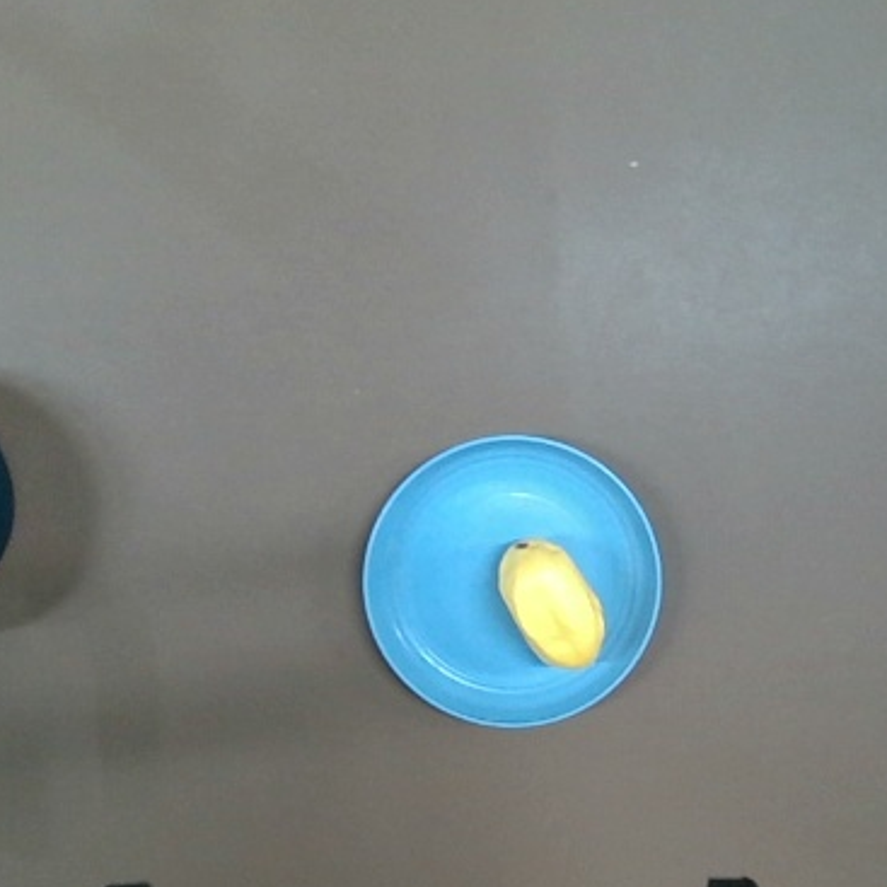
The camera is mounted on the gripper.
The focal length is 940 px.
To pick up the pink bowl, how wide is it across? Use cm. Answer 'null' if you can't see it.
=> null
What would you say the width of the potato is? Use cm. Answer 'null' if you can't see it.
=> approximately 5.2 cm
